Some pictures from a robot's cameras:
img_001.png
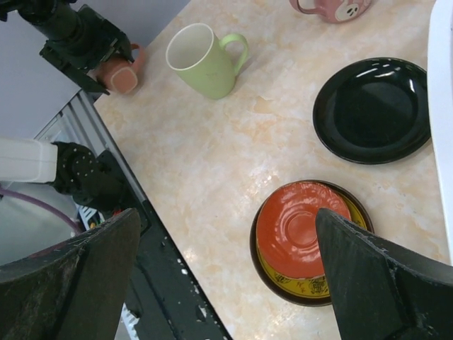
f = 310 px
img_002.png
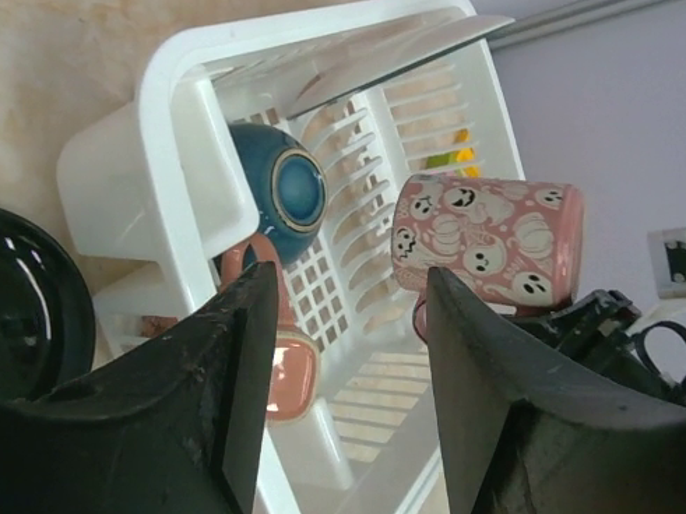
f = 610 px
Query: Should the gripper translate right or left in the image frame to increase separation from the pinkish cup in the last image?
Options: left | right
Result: left
